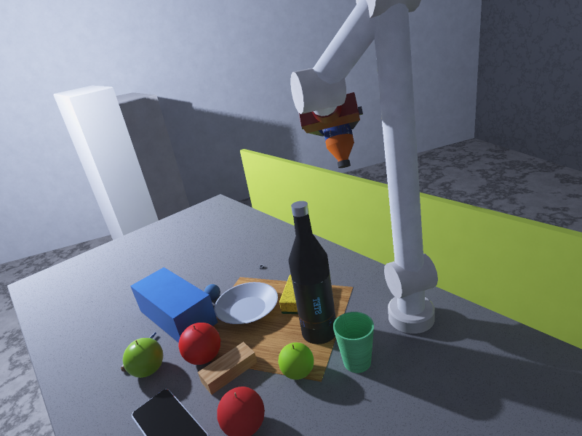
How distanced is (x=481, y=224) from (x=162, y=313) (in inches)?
29.53

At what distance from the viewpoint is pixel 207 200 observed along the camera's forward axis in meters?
1.597

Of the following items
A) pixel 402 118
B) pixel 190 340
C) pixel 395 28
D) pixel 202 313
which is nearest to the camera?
pixel 395 28

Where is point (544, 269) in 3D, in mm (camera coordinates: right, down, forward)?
(541, 109, 859)

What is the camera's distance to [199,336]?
0.791 metres

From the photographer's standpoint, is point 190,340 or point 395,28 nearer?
point 395,28

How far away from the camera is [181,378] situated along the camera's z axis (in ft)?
2.619

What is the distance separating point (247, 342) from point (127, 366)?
23.9 cm

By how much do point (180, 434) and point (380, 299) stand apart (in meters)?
0.492

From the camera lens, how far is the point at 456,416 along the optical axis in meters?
0.642

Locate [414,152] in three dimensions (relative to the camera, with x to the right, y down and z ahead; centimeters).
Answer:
(20.9, -11.2, 68.3)

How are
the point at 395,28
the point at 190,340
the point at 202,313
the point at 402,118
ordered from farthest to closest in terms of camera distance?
the point at 202,313 > the point at 190,340 > the point at 402,118 > the point at 395,28

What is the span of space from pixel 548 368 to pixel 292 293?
1.660 feet

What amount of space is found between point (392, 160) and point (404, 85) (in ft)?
0.409

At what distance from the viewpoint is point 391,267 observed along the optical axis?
0.781m

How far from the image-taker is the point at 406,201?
0.710 m

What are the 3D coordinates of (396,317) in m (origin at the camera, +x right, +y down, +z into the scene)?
(0.213, 0.202, 0.811)

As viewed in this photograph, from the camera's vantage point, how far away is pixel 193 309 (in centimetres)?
87.2

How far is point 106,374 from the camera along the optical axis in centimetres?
84.0

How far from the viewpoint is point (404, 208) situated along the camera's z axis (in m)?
0.717

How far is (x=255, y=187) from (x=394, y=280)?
39.35 inches

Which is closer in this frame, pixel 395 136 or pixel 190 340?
pixel 395 136

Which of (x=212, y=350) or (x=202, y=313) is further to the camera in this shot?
(x=202, y=313)
